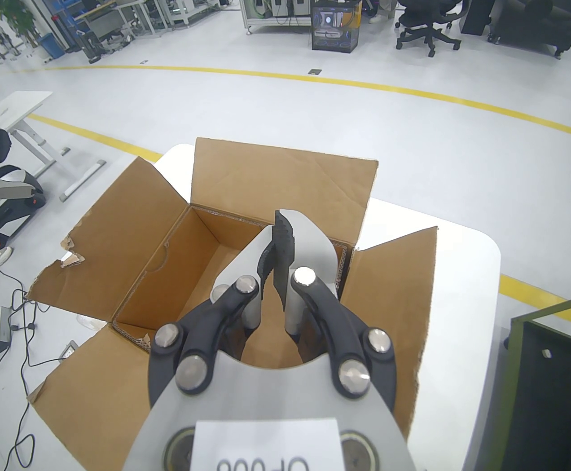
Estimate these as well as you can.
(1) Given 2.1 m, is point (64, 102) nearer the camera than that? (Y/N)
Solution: N
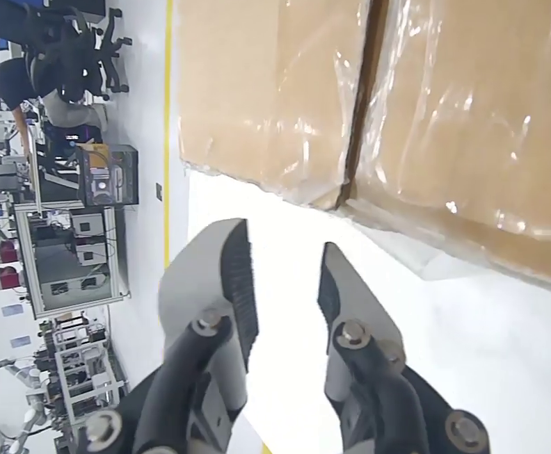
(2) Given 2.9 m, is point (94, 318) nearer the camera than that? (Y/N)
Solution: N
